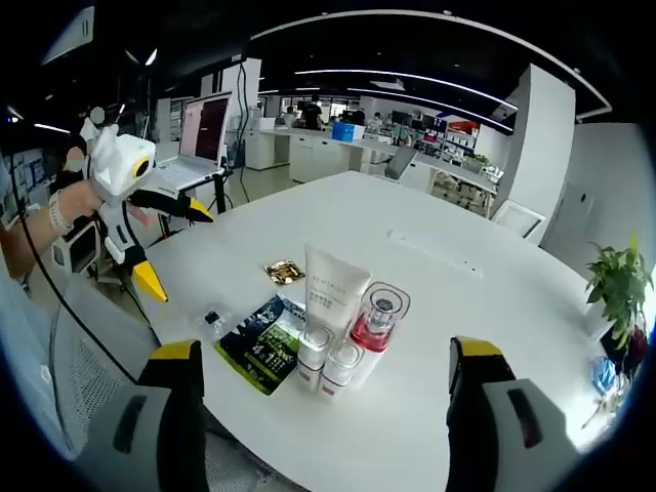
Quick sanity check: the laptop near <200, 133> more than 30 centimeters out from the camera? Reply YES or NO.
YES

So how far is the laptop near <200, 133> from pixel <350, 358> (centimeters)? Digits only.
74.1

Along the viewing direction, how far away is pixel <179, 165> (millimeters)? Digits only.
592

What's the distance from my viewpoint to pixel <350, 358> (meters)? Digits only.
0.166

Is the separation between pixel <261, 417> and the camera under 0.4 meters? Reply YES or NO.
YES

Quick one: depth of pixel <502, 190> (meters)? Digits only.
1.970

